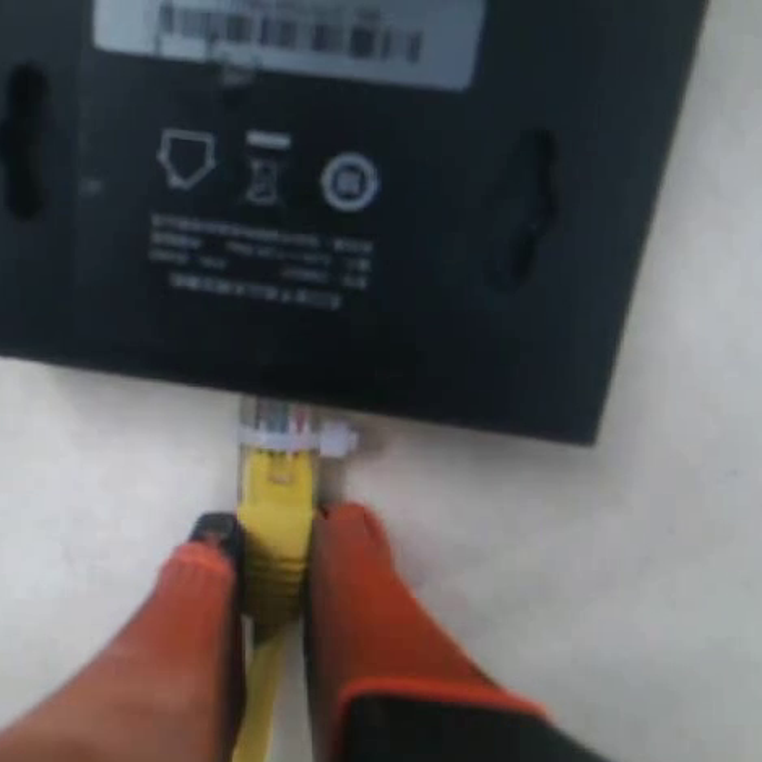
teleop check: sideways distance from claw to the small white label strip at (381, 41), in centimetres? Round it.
Right: 1 centimetre

